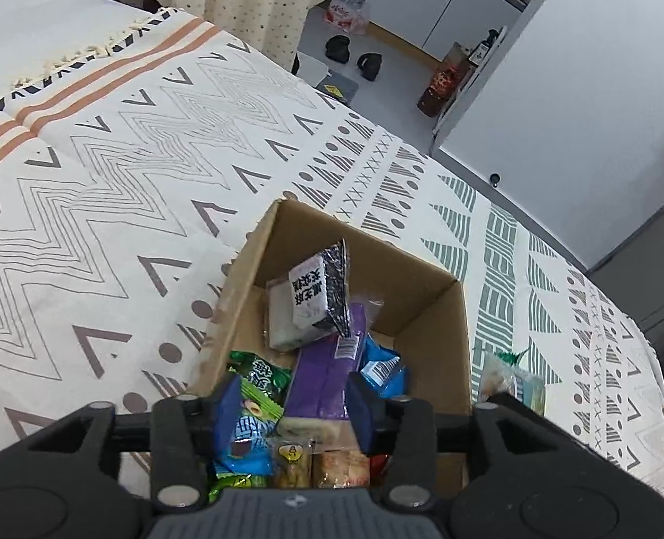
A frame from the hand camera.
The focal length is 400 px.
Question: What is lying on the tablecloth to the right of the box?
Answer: A clear and green packet

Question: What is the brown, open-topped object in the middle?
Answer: A cardboard box

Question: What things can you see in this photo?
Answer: An open cardboard box of colourful packets, another packet, a patterned tablecloth, a black gripper, a curtain, and a white door or panel.

Question: Does the black-and-white packet seen at 315,299 fall at a range of less than 530 millimeters from the camera? True or false?
Answer: true

